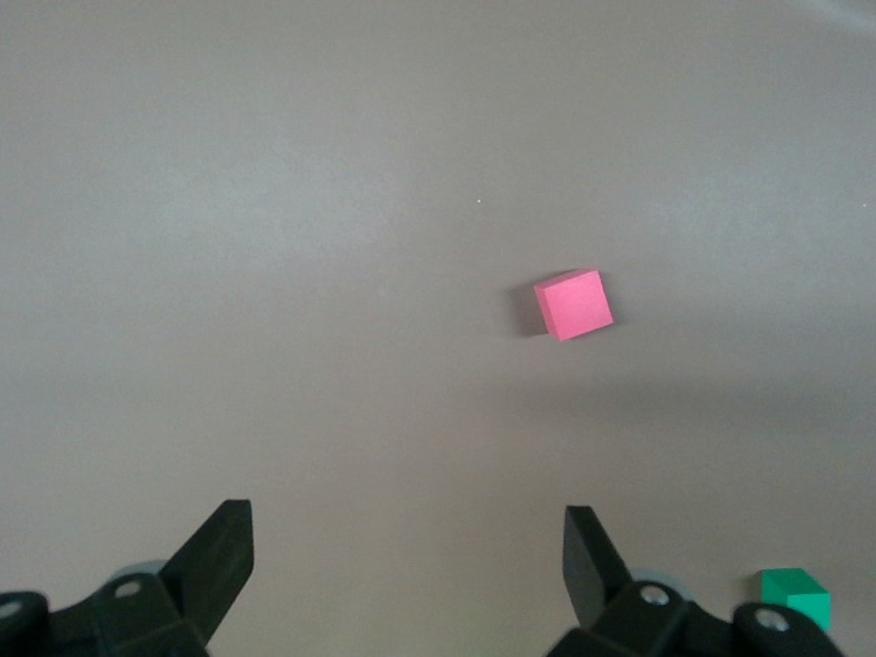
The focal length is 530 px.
Distance from the claw tips to the pink cube is estimated at 42.5 centimetres.
